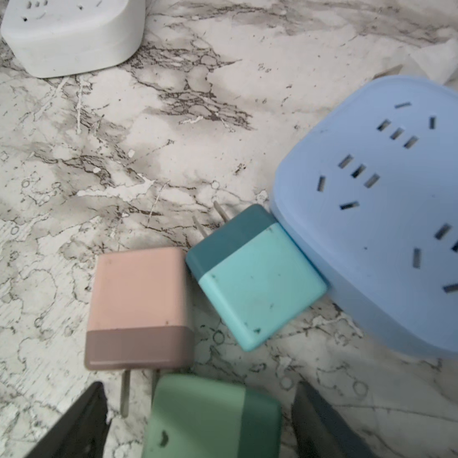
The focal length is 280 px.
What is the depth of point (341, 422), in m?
0.075
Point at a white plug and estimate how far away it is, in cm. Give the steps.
Location: (63, 37)
Opposite edges: (4, 39), (141, 39)
Span in the image = 141 − 4 = 137 px
Actual span ≈ 9.4 cm
Depth = focal length × actual span / span in the image = 280 × 9.4 / 137 = 19.2 cm
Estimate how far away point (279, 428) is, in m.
0.089
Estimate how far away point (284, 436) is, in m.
0.111
